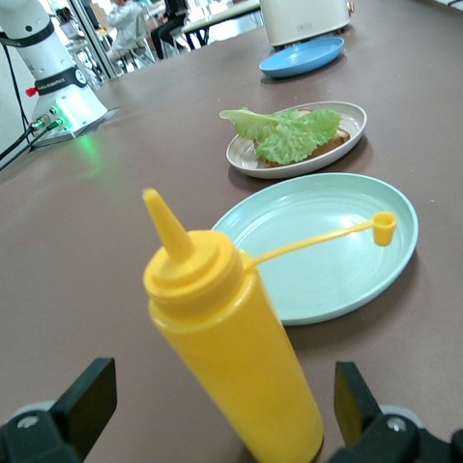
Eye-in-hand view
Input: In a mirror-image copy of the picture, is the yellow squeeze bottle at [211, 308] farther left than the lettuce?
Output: No
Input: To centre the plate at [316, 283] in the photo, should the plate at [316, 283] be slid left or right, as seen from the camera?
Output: Left
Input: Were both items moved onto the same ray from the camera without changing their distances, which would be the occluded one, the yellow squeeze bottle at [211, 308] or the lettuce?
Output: The lettuce
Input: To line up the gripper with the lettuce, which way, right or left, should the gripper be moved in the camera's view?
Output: Right
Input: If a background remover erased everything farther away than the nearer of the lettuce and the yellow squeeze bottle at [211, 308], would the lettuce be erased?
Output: Yes
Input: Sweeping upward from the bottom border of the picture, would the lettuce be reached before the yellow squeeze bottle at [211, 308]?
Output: No
